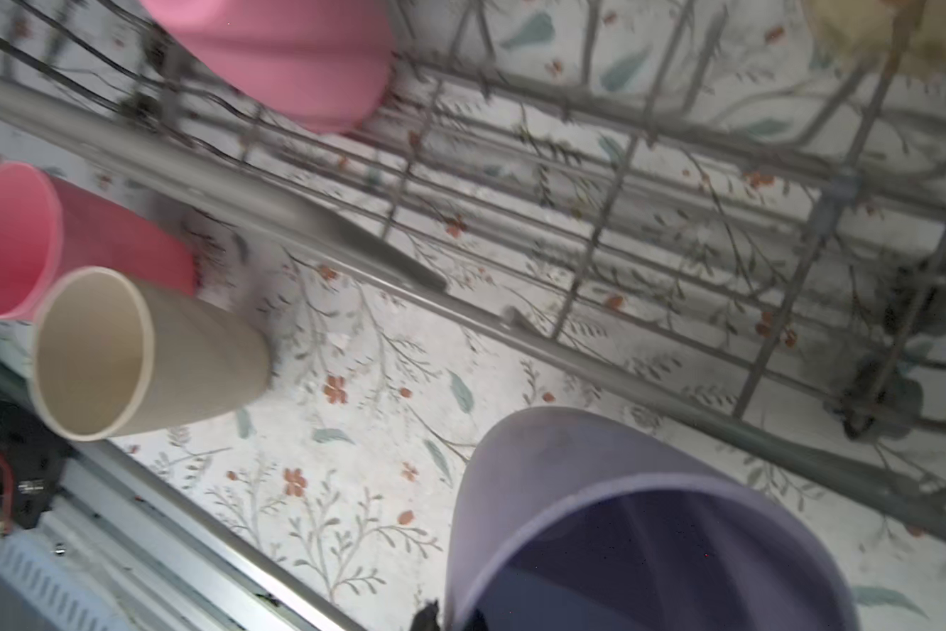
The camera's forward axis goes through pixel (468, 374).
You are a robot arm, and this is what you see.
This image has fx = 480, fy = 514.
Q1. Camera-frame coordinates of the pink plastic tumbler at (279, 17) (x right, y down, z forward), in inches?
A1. -2.9, -5.4, 7.9

